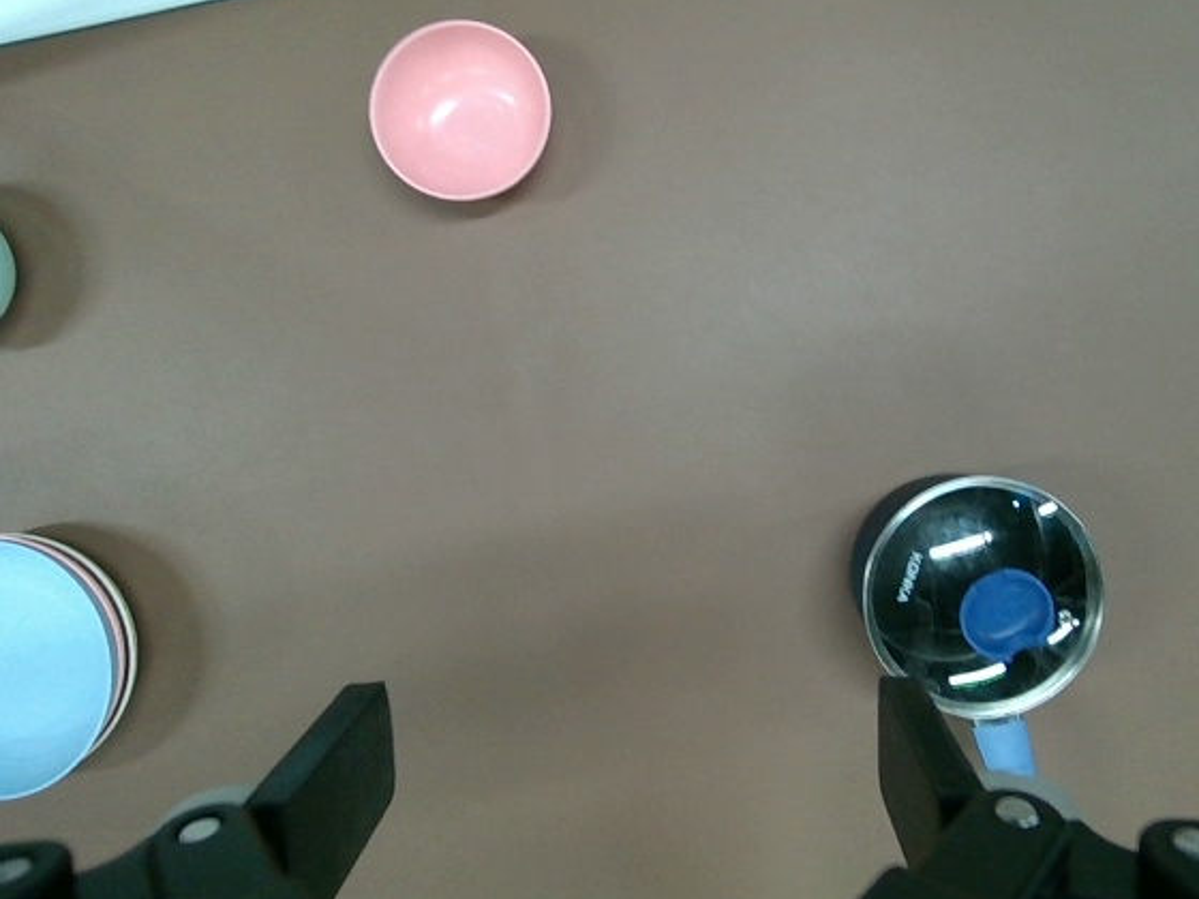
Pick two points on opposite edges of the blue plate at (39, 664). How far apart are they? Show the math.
Actual span ≈ 16.3 cm
Edges: (58, 564), (58, 780)
Apparent span = 780 - 564 = 216 px
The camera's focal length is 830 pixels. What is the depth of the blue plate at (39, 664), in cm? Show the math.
Depth = focal length × actual span / apparent span = 830 × 16.3 / 216 = 62.6 cm
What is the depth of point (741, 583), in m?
0.668
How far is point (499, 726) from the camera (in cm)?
66.7
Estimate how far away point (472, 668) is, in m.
0.668
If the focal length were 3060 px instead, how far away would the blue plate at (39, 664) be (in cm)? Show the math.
Depth = focal length × actual span / apparent span = 3060 × 16.3 / 216 = 230.9 cm
